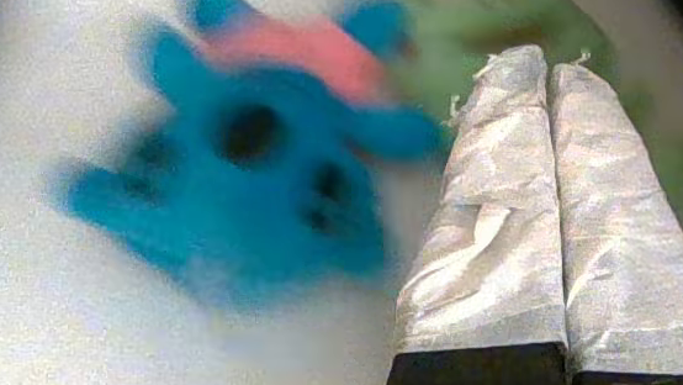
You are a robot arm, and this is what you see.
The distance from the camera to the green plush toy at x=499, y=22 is 21.6 in.
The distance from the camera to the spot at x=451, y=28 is 21.4 in.
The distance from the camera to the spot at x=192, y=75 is 19.2 in.
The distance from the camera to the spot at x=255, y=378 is 14.4 in.
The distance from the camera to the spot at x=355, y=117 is 18.7 in.
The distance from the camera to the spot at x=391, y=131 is 18.5 in.
